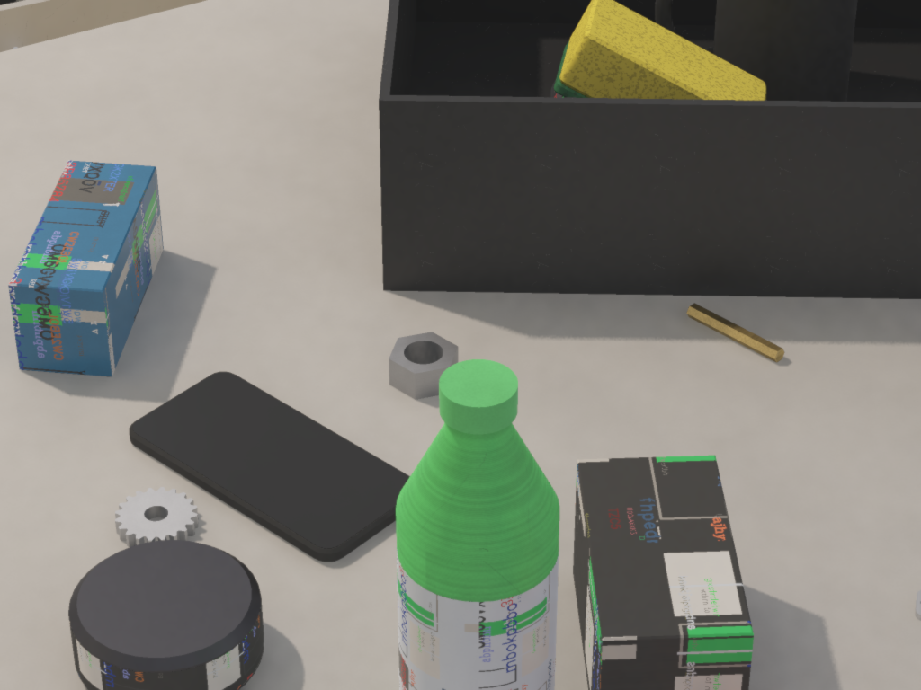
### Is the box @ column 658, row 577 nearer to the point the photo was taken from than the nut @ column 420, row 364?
Yes

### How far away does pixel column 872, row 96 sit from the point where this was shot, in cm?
Looks like 149.1cm.

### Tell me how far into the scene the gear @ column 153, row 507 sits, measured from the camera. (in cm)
Roughly 117.5cm from the viewpoint.

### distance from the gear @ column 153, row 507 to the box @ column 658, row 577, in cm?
Close to 26.8cm.

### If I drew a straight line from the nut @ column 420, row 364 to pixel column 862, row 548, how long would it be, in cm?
The distance is about 24.5cm.

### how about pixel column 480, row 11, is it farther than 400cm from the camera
No

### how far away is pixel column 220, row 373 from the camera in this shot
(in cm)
I'd estimate 125.8cm.

